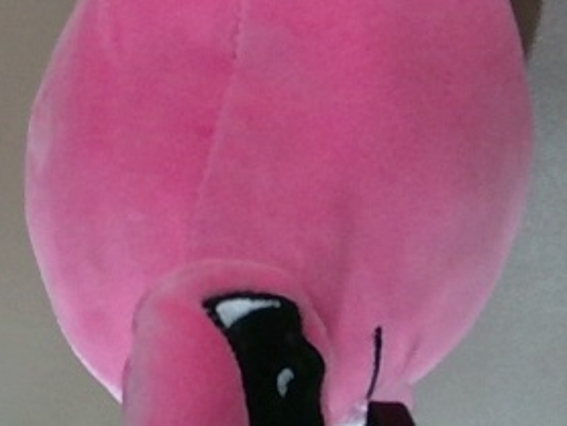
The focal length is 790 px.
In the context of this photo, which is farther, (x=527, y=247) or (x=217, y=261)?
(x=527, y=247)

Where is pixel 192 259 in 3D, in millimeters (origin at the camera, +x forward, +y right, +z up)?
(162, -19, -9)

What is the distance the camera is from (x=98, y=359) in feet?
0.67

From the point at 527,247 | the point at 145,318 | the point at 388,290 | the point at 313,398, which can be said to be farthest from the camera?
the point at 527,247

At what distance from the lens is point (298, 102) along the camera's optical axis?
0.17 metres

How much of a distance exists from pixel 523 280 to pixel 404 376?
0.402 ft

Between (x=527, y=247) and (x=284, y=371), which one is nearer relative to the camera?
(x=284, y=371)

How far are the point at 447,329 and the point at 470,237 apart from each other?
2.9 cm

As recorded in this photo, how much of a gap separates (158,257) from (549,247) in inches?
7.06

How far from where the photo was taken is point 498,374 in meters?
0.35

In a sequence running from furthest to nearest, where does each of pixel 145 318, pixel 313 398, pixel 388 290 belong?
pixel 388 290
pixel 313 398
pixel 145 318

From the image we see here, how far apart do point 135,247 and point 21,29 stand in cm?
17.9

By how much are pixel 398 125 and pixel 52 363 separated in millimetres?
359

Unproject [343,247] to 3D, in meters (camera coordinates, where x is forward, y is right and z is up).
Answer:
(0.169, 0.012, -0.007)

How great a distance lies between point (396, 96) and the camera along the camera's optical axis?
0.17 meters

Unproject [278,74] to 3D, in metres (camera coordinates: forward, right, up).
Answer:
(0.166, -0.001, 0.029)

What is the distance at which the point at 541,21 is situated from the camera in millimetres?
245

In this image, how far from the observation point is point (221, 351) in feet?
0.46

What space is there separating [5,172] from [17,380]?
183mm

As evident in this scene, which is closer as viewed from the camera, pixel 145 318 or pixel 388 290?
pixel 145 318

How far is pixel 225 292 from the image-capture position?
0.15 m

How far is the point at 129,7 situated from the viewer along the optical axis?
18.1cm

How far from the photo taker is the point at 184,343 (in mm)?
137
